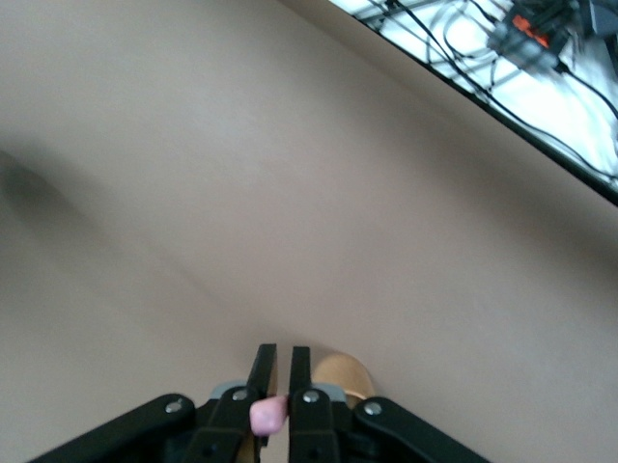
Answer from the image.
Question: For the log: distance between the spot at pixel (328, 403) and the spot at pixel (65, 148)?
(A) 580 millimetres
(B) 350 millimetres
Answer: A

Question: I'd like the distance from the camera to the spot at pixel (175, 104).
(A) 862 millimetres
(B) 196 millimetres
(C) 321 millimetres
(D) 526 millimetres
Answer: D

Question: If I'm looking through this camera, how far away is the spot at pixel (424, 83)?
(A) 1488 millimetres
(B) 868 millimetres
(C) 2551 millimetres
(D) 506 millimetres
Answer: D

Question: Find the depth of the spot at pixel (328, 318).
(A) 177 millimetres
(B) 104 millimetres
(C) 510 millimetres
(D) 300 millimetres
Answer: C

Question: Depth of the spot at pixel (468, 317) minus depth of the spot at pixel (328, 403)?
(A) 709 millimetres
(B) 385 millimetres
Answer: B

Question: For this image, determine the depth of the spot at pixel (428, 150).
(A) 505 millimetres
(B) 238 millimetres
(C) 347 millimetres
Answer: A

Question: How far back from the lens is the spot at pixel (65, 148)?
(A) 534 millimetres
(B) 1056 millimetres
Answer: A

